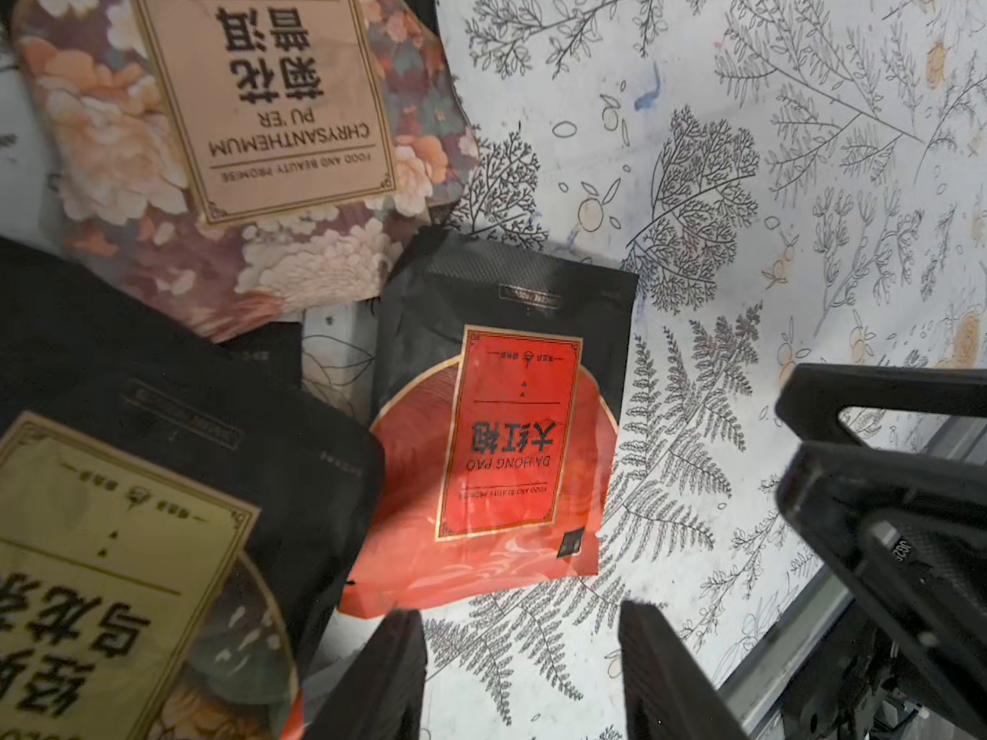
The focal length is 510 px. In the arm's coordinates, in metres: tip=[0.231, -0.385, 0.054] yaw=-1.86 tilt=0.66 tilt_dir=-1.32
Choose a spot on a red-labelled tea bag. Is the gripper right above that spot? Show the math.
Red-labelled tea bag: pixel (502, 464)
Spot straight below the gripper: (432, 541)
Offset right in the image: about 0.019 m
Offset up in the image: about 0.015 m
Image right, in the arm's axes = (cos(yaw), sin(yaw)) = (cos(-1.86), sin(-1.86)) = (-0.285, -0.958)
Image up, in the arm's axes = (-sin(yaw), cos(yaw)) = (0.958, -0.285)
Move = offset right * image right + offset up * image up = 0.019 * (-0.285, -0.958) + 0.015 * (0.958, -0.285) = (0.009, -0.022) m
New position = tip + move = (0.231, -0.385) + (0.009, -0.022) = (0.240, -0.407) m
Length of the move = sqrt(0.009^2 + (-0.022)^2) = 0.024 m
Lined up (within 0.02 m)? 0.024 >= 0.02, so no
